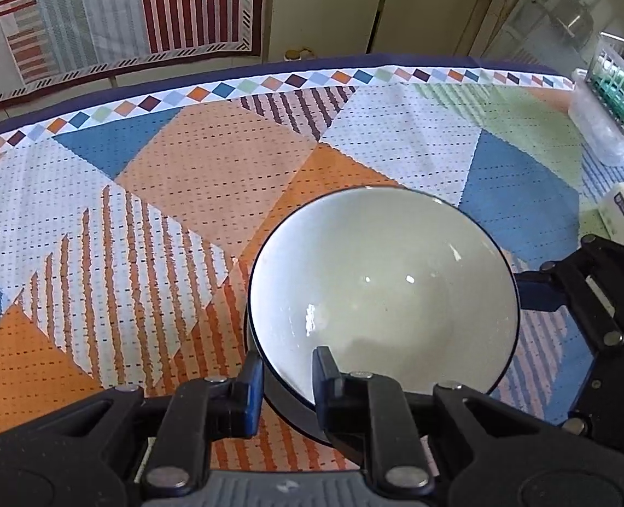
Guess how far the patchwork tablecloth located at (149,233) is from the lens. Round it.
Along the camera's viewing axis, the patchwork tablecloth located at (149,233) is 27 cm out.
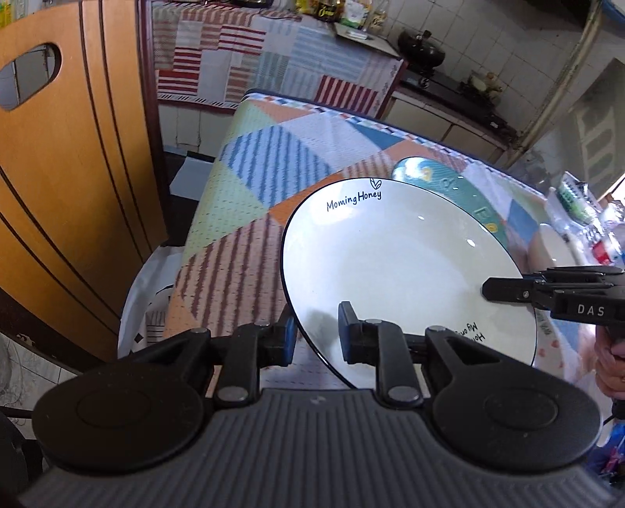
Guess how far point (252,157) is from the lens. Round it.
Along the camera's viewing axis, point (252,157) is 35 cm out.
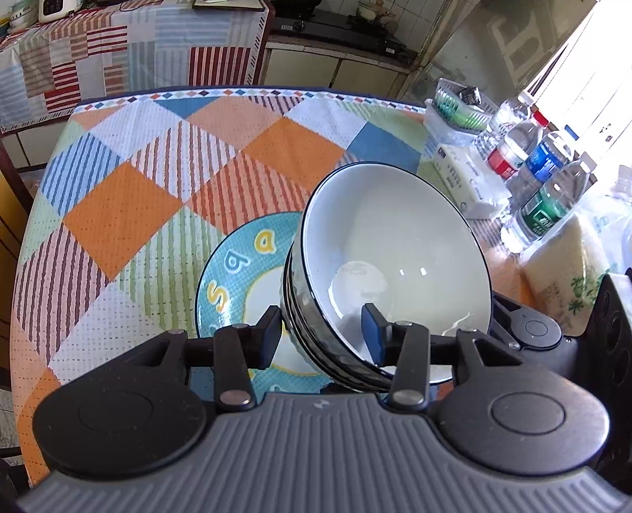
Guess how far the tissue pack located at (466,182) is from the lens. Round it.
Along the camera's viewing axis, the tissue pack located at (466,182) is 43 cm out.
